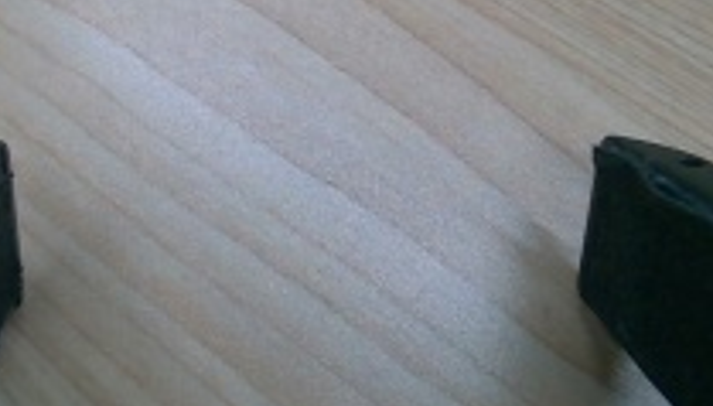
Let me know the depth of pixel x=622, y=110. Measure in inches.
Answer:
About 4.9 inches from the camera.
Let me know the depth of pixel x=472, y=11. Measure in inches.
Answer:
About 5.1 inches from the camera.
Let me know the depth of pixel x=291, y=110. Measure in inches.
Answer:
About 4.5 inches from the camera.
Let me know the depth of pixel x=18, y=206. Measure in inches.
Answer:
About 4.0 inches from the camera.
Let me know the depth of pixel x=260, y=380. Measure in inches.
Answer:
About 3.9 inches from the camera.
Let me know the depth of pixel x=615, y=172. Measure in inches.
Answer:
About 3.5 inches from the camera.
